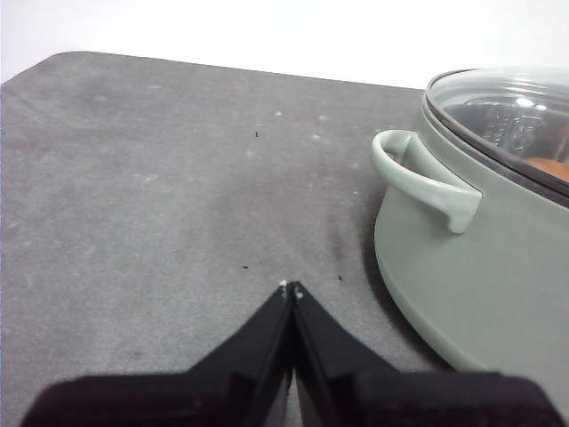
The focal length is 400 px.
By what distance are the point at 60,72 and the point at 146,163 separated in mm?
318

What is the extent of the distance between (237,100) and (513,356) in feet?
1.660

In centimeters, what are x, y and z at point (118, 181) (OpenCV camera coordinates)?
(-16.4, -3.2, 38.5)

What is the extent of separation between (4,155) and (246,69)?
1.448 feet

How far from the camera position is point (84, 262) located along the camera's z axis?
0.294 metres

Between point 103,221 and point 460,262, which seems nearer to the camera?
point 460,262

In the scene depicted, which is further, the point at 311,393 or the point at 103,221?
the point at 103,221

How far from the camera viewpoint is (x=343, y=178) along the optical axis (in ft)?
1.450

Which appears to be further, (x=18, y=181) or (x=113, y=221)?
(x=18, y=181)

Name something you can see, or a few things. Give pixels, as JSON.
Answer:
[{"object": "potato", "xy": [547, 168]}]

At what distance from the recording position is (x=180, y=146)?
1.506 ft

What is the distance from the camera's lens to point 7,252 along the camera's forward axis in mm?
294

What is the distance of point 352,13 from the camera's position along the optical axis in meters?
0.688

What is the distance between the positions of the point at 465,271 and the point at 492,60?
669 millimetres

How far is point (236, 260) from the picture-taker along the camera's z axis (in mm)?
316

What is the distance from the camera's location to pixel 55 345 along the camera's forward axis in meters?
0.238

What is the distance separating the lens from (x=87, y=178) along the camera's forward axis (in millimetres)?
383

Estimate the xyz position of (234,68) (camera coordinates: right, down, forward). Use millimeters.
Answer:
(-103, -262, 730)
